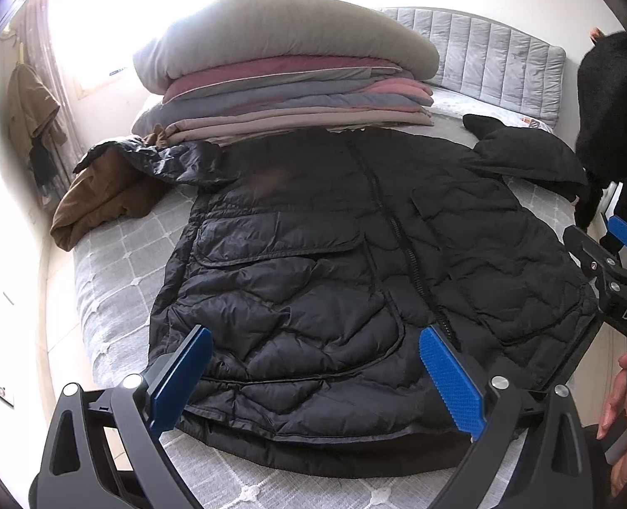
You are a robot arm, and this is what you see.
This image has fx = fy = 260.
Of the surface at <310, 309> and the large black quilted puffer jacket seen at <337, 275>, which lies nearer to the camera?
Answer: surface at <310, 309>
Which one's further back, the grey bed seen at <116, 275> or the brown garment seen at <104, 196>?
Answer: brown garment
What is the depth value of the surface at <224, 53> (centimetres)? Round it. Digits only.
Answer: 50
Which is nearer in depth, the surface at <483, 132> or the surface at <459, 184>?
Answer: surface at <459, 184>
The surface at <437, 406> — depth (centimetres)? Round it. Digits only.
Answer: 14
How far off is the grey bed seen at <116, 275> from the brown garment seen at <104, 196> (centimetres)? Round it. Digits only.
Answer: 23
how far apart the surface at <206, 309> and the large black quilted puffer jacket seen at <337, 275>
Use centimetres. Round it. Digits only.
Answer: 13
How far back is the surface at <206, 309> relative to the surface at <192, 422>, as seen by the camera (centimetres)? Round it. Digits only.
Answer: 6
